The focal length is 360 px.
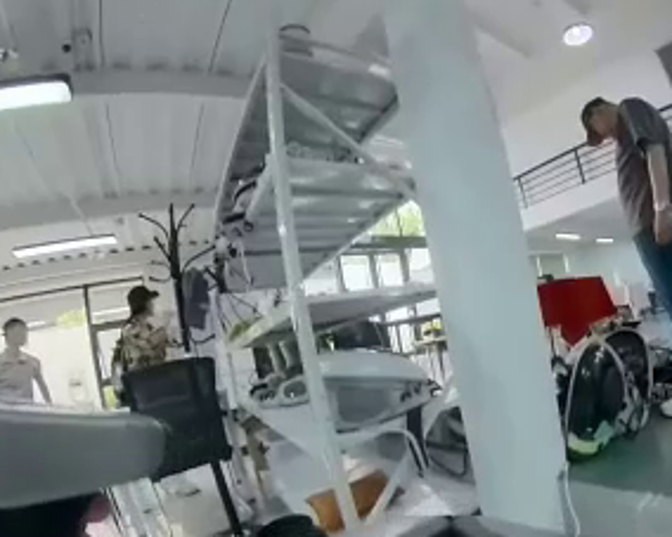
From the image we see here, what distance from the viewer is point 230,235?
4.326 feet

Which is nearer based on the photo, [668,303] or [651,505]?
[651,505]

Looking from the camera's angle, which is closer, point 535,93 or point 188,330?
point 188,330

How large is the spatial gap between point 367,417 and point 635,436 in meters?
0.94

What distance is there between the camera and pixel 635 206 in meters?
1.14

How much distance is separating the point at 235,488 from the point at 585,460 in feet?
7.55

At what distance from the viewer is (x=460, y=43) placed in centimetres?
111.7

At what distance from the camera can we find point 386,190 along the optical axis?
132.8 cm

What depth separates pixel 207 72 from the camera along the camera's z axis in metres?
2.30

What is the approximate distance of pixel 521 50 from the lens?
5162 millimetres

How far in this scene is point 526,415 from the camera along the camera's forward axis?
834 mm

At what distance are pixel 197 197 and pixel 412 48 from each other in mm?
3222

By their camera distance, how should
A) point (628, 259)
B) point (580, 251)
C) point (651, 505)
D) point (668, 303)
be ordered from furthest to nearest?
point (580, 251)
point (628, 259)
point (668, 303)
point (651, 505)

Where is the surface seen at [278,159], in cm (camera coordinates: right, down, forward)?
(-15.7, -28.5, 98.0)

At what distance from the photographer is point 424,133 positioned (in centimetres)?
107.1

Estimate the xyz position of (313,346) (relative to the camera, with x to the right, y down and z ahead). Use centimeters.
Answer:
(-6.0, 19.0, 89.2)

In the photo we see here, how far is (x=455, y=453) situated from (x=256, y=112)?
5.005ft

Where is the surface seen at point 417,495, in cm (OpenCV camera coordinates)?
(26.5, 86.0, 116.2)

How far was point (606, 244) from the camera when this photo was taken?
6.27m

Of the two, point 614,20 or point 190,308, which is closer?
point 190,308

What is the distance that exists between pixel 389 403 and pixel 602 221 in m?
6.65

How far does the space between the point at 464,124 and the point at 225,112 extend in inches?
88.44

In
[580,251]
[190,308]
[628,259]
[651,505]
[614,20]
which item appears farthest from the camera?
[580,251]
